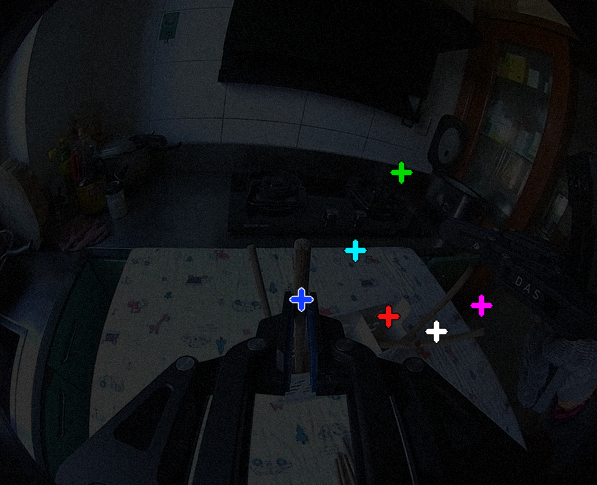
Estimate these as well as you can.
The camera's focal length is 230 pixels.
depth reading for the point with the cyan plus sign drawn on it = 60.3 cm
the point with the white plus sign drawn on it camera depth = 42.1 cm
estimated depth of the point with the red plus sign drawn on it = 30.5 cm
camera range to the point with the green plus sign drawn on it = 111.8 cm
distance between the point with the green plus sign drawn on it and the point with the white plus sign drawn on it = 93.2 cm
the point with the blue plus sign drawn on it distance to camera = 11.2 cm
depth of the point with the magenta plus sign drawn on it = 113.1 cm
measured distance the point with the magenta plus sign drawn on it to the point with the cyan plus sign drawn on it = 124.1 cm
